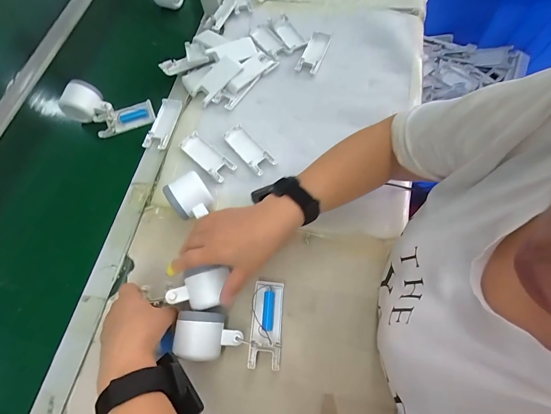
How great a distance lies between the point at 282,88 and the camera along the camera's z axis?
0.538 meters

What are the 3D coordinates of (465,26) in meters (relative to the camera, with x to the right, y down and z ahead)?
(0.478, -0.455, 0.741)

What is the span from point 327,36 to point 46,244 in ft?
2.812

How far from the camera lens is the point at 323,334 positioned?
15.49 inches

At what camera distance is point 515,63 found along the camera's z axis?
0.739 metres

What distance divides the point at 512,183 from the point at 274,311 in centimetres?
29.2

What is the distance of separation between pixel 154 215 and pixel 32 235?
53.7cm

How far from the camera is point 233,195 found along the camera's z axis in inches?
18.77

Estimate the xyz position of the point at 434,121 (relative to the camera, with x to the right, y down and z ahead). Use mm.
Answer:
(168, -90, 311)

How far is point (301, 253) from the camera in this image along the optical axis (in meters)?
0.433

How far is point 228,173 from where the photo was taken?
0.483m

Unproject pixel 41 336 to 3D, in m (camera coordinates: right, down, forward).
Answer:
(-0.589, 0.326, 0.742)

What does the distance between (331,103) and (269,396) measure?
47.8 centimetres

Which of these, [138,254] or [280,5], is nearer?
[138,254]

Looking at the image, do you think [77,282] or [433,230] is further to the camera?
[77,282]

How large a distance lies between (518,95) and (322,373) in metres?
0.361

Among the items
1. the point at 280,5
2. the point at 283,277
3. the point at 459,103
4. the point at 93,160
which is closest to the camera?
the point at 459,103

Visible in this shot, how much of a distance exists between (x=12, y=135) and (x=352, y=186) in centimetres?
80.2

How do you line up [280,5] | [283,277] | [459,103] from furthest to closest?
[280,5] > [283,277] > [459,103]

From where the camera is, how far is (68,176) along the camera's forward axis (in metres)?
0.774

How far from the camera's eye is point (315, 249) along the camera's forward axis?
1.421 ft

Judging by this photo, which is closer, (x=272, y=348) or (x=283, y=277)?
(x=272, y=348)

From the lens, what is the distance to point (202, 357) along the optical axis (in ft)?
1.143
